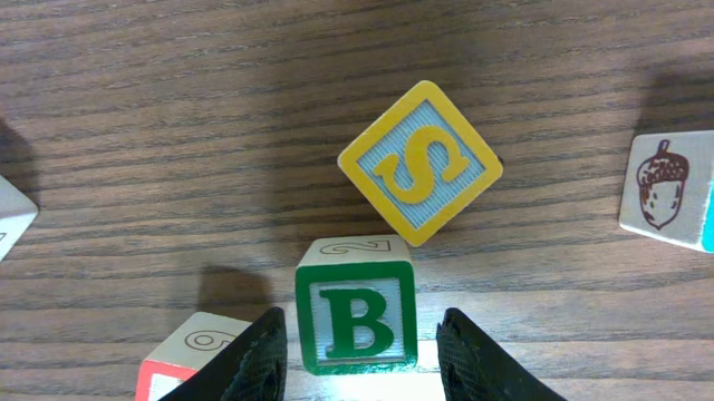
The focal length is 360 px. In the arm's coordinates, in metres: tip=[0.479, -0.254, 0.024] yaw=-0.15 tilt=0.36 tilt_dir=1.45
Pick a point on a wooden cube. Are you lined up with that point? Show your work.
Wooden cube: pixel (355, 272)
Where the gripper would land: (356, 328)
Error right in the picture ≈ 0.001 m
Error up in the picture ≈ 0.016 m
Picture right, in the arm's axes = (cos(yaw), sin(yaw)) = (cos(-0.15), sin(-0.15)) = (0.989, -0.149)
Picture up, in the arm's axes = (-sin(yaw), cos(yaw)) = (0.149, 0.989)
Move = error right · picture right + error up · picture up = 0.001 · (0.989, -0.149) + 0.016 · (0.149, 0.989) = (0.003, 0.016) m
Target = tip + move = (0.479, -0.254) + (0.003, 0.016) = (0.482, -0.238) m
Length of the move = √(0.003² + 0.016²) = 0.016 m
Lined up (within 0.02 m)? 0.016 < 0.02, so yes
